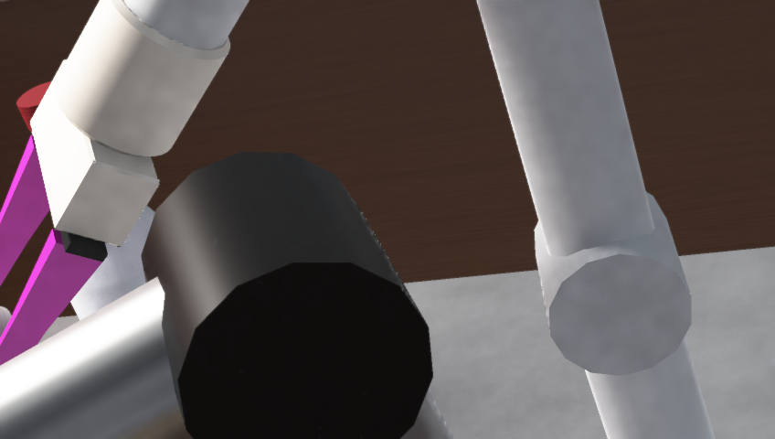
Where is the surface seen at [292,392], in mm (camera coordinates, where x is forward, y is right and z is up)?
(491, -27, -49)

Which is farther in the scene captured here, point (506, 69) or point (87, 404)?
point (506, 69)

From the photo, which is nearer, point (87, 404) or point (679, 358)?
point (87, 404)

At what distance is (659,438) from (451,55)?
2925 millimetres

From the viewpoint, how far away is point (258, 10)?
4387 mm

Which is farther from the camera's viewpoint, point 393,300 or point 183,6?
point 183,6

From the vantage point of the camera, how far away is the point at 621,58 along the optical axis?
138.52 inches

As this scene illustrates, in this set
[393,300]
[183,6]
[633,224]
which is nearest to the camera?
[393,300]

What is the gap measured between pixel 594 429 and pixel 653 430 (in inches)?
7.50

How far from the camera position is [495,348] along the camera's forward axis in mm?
1198

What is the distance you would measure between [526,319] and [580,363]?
1.152 feet

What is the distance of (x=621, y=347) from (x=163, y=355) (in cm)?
39.8

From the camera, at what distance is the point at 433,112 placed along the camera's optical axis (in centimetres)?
358.3

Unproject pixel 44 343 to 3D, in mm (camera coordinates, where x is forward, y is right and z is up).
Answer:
(535, -105, -38)

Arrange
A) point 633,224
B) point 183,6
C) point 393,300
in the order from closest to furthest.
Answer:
point 393,300 < point 183,6 < point 633,224

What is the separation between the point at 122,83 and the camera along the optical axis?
788 millimetres

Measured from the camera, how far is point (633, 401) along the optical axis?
35.11 inches

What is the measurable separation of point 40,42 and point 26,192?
12.863 feet

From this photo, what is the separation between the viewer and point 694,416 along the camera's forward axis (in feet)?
2.978

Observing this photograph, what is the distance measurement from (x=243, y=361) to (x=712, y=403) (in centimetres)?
64.1

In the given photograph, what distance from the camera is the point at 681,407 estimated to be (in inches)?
35.40

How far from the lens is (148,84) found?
788 millimetres

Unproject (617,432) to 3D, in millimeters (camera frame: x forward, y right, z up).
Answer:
(912, 120, -111)
